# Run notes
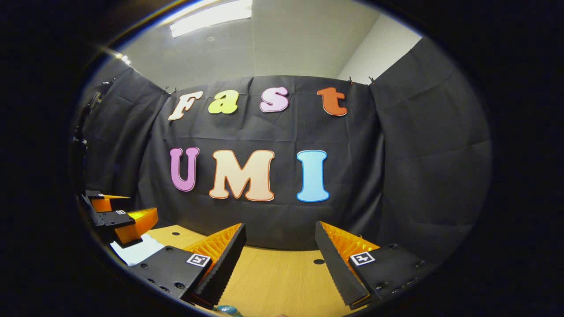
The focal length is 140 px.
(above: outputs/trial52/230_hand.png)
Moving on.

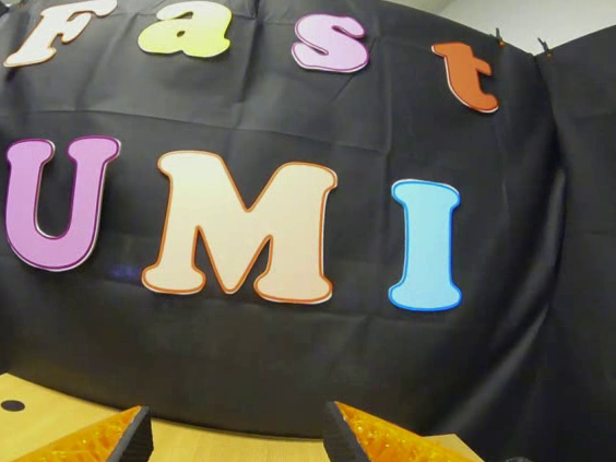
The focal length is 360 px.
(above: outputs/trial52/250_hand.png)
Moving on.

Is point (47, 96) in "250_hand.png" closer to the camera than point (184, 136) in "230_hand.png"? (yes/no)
Yes.
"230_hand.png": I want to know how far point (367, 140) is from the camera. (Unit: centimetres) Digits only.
75.4
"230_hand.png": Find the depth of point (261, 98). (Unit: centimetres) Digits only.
88.6
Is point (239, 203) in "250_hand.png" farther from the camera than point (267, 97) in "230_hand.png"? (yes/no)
No.
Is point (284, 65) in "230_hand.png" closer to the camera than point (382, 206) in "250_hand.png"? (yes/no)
No.
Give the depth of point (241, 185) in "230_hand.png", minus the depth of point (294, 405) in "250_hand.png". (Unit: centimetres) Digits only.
10.3
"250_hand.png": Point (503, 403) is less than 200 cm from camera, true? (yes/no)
Yes.
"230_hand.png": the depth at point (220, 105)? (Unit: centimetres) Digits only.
88.0
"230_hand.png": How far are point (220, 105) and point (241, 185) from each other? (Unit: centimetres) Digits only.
65.8
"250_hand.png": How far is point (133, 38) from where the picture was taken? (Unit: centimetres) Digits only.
69.9
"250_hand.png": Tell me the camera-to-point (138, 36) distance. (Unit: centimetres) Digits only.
70.3
